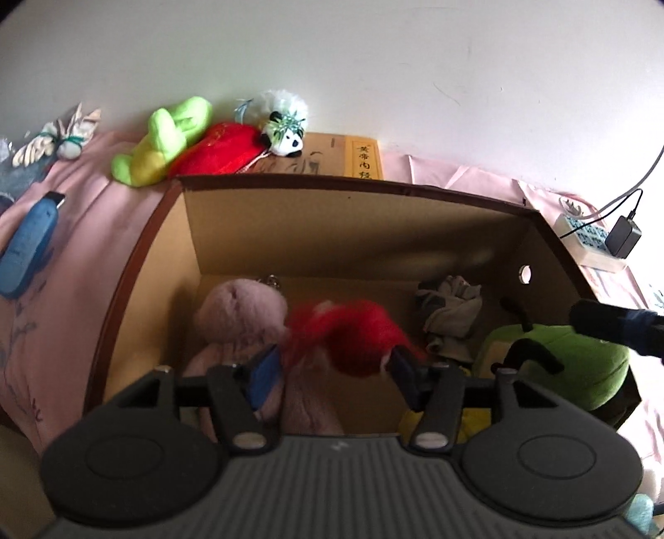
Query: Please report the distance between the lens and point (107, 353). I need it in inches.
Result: 4.5 inches
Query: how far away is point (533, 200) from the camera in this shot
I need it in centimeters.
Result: 49.0 centimeters
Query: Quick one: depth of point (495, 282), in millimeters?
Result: 317 millimeters
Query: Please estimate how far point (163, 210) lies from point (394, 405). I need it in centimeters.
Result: 22.0 centimeters
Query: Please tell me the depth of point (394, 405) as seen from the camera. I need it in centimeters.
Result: 22.2 centimeters
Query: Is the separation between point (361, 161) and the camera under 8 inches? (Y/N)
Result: N
